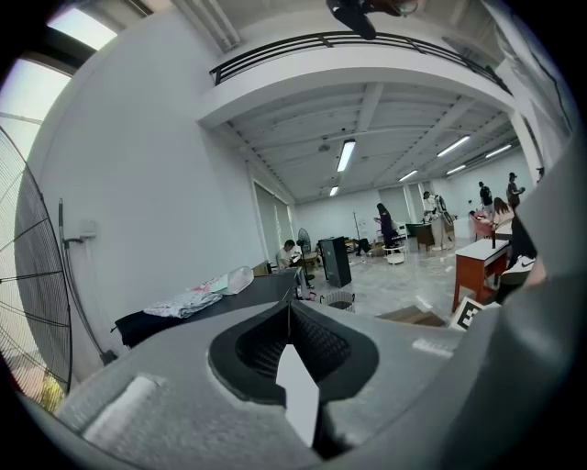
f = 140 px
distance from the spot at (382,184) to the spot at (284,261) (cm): 428
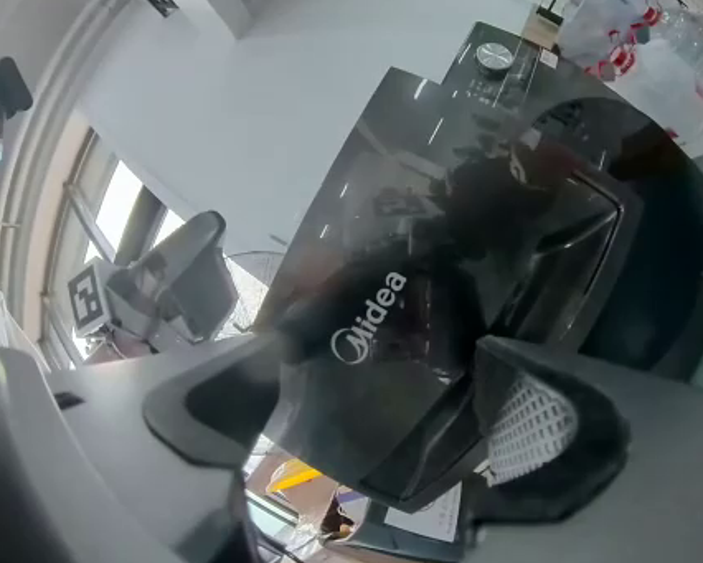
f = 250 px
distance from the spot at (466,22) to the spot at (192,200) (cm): 196
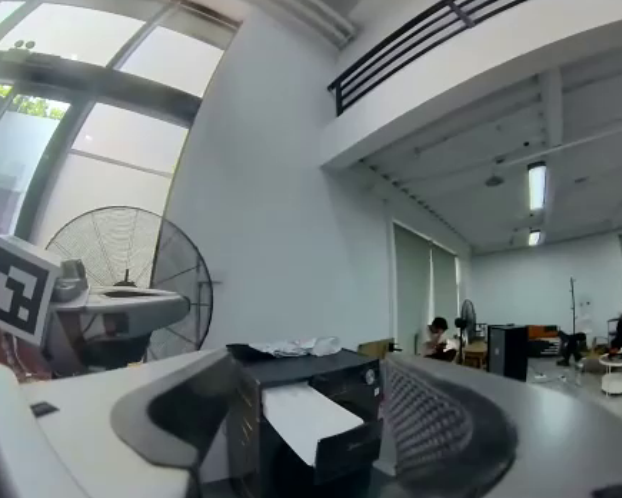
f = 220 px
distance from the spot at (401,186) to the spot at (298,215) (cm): 173
